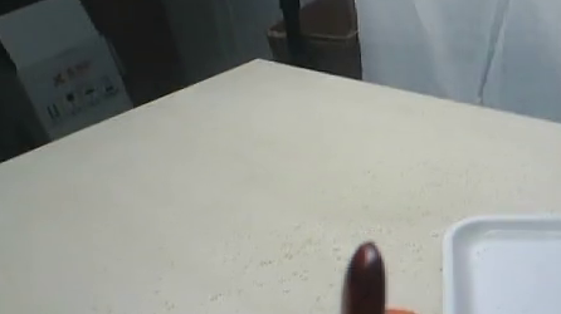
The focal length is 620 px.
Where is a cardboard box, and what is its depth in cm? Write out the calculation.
Location: (68, 72)
Edges: (21, 83), (108, 42)
Size in the image = sqrt((108 - 21)^2 + (83 - 42)^2) = 96 px
Real size ≈ 20.7 cm
Depth = focal length * real size / size in the image = 620 * 20.7 / 96 = 133.7 cm
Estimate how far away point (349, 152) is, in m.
0.565
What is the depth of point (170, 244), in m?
0.468
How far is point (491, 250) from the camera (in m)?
0.412
